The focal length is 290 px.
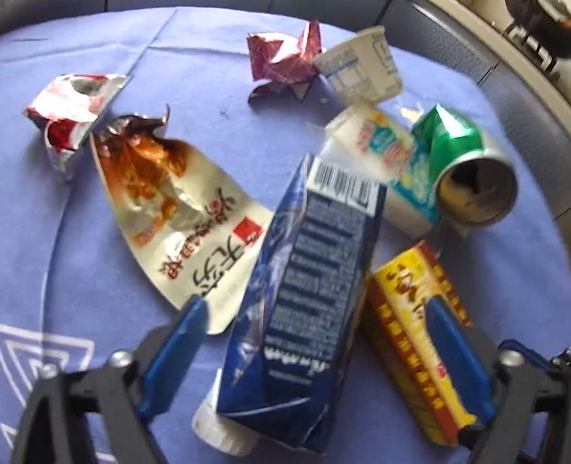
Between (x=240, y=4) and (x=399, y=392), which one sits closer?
(x=399, y=392)

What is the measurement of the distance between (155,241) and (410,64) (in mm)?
381

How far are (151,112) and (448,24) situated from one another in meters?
0.762

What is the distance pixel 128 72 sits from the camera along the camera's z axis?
187 mm

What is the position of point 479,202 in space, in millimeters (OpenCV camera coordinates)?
(128, -19, 161)

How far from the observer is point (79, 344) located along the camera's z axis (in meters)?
0.105

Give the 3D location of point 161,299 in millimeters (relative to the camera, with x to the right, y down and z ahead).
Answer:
(-60, 32, 127)

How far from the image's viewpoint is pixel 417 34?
609 millimetres

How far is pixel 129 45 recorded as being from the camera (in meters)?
0.203

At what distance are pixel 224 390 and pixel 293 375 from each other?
25 millimetres

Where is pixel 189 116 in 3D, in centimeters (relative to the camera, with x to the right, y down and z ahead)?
(-6.8, -7.9, 18.3)

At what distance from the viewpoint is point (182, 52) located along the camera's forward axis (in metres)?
0.214

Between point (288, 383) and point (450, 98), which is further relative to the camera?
point (450, 98)

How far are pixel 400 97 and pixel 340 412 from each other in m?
0.277

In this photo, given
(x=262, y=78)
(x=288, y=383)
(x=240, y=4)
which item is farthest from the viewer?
(x=240, y=4)

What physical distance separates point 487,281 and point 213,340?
0.673 feet

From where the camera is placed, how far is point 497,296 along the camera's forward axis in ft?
0.612

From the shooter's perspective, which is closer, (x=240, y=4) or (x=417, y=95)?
(x=417, y=95)

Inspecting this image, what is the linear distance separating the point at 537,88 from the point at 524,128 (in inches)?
4.19

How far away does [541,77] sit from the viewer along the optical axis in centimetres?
37.3

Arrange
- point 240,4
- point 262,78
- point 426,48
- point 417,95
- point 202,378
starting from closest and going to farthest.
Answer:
point 202,378 → point 262,78 → point 417,95 → point 240,4 → point 426,48

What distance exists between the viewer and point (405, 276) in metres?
0.132

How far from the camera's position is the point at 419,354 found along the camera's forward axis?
119 mm
